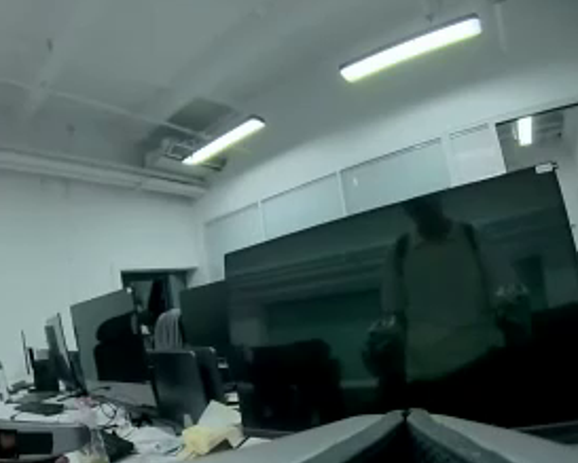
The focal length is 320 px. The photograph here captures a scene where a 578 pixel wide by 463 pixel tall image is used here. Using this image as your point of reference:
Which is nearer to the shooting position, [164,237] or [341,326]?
[341,326]

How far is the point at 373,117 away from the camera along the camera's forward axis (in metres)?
3.26

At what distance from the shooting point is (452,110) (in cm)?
271.1

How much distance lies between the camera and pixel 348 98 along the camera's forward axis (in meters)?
3.48

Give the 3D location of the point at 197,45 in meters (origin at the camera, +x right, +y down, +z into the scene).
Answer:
(-1.002, -1.847, 3.165)

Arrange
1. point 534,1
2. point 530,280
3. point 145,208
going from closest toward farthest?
point 530,280 < point 534,1 < point 145,208

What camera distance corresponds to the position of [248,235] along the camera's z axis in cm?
440.8

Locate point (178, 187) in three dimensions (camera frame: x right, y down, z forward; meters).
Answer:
(-1.583, -0.632, 4.789)

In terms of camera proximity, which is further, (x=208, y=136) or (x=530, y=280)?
(x=208, y=136)

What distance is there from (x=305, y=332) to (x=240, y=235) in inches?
160.23

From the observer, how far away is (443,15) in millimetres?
2640

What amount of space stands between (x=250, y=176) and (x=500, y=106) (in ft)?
10.31

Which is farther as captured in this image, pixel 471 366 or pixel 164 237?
pixel 164 237

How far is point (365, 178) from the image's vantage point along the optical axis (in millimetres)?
3312

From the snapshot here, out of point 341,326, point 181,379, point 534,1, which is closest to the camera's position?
point 341,326

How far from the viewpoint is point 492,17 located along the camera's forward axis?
245.4cm

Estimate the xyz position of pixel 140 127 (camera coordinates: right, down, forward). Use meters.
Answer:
(-2.000, -1.350, 4.319)

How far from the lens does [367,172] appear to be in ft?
10.82

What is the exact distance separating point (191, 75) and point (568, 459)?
13.285 ft

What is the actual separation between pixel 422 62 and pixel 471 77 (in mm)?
561

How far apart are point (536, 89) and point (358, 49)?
6.408 feet

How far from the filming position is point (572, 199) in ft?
7.30

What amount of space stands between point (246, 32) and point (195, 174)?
2403mm
